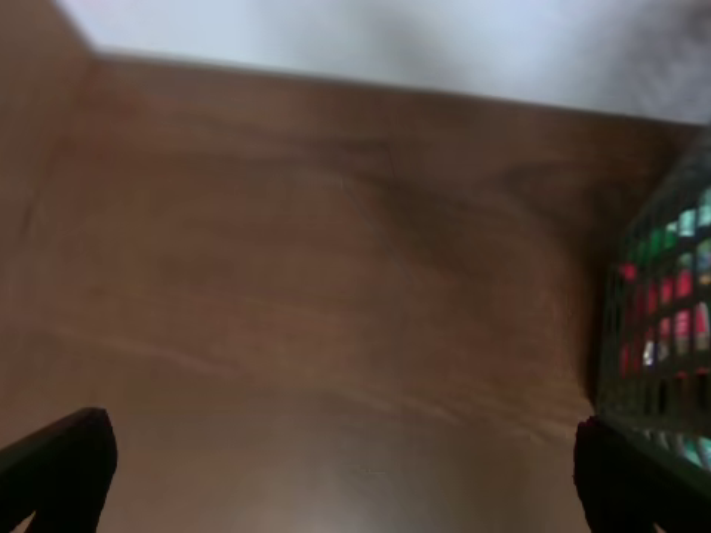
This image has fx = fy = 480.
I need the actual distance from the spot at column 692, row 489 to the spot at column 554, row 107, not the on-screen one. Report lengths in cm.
54.7 centimetres
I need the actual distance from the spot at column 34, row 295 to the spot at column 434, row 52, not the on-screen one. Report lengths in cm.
50.2 centimetres
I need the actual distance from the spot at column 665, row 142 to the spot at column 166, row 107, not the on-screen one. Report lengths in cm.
56.5 centimetres
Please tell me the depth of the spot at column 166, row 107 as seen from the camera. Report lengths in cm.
57.2 centimetres
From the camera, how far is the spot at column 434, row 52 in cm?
50.3 centimetres
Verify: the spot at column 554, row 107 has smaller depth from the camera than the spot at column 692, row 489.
no
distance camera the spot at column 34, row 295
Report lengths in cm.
51.1 centimetres
